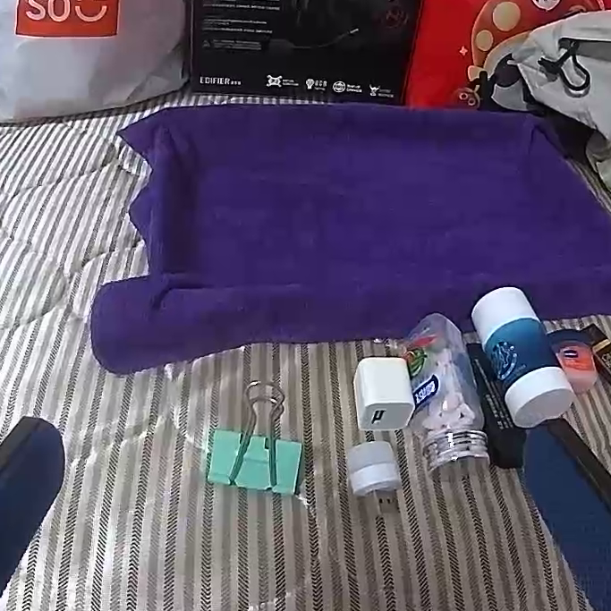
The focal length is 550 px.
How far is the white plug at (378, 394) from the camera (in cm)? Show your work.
Physical span ≈ 2.8 cm
Edge pixels: (354, 394), (411, 394)
Span in the image = 411 - 354 = 57 px
Depth = focal length × physical span / span in the image = 550 × 2.8 / 57 = 27.0 cm
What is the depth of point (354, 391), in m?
0.289
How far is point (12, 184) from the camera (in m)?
0.395
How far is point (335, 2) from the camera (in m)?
0.456
